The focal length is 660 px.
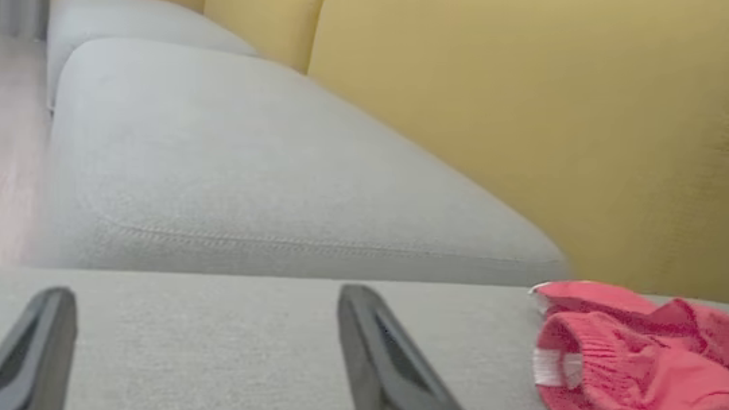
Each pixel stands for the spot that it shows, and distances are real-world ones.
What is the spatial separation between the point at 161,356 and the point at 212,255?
11.81 inches

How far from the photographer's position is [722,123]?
30.15 inches

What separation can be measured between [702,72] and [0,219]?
3.799 feet

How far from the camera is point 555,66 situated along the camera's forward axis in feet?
3.13

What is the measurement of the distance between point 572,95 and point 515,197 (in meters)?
0.15

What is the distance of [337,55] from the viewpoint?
1557 mm

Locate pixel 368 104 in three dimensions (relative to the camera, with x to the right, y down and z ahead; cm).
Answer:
(0.3, -20.1, 139.1)

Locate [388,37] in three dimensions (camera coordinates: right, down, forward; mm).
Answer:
(40, -323, 1352)

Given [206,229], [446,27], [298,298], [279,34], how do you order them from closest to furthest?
[298,298], [206,229], [446,27], [279,34]

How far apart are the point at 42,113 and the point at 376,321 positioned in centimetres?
212.3

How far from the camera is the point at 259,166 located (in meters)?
0.71

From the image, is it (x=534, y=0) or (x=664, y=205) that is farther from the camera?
(x=534, y=0)

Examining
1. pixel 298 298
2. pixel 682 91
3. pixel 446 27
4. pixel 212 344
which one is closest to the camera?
pixel 212 344

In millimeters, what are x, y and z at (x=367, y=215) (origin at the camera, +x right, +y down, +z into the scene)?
(1, 11, 695)

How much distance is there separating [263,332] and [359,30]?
120.2 centimetres

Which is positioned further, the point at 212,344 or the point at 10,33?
the point at 10,33

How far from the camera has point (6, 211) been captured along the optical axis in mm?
1241

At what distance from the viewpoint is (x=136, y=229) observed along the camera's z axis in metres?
0.57

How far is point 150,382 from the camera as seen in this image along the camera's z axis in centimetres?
28.3

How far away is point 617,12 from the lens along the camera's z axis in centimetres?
89.2

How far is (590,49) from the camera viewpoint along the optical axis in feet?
2.98

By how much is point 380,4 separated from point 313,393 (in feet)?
3.93
